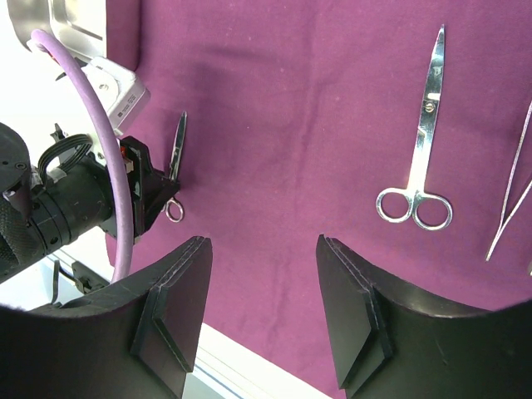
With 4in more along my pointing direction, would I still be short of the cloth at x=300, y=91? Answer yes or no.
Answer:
yes
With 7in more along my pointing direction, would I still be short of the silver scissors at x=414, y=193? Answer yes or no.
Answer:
no
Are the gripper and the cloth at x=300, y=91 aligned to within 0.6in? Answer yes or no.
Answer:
no
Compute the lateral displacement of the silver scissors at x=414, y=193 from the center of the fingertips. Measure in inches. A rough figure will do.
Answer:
With respect to the gripper tips, the lateral displacement of the silver scissors at x=414, y=193 is 4in right.
